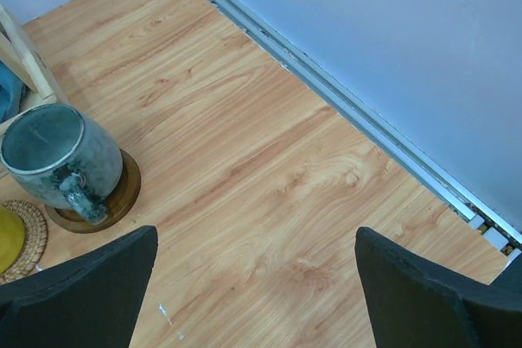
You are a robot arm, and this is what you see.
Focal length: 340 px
What's the along-axis gap between the gripper tips and the brown coaster at <120, 201>? A rough figure will do.
roughly 15 centimetres
Distance of the yellow mug at <9, 225> from the gripper fingertips? A rough figure will do.
roughly 32 centimetres
Should the end effector go left or right so it's aligned with the brown coaster at <120, 201>?
left
Along the gripper's pointing direction, how far is the fingertip plane from the woven coaster at <30, 214>? A rough figure will do.
roughly 14 centimetres
Test item: indicate whether the woven coaster at <30, 214> is located left or right of the gripper.
left
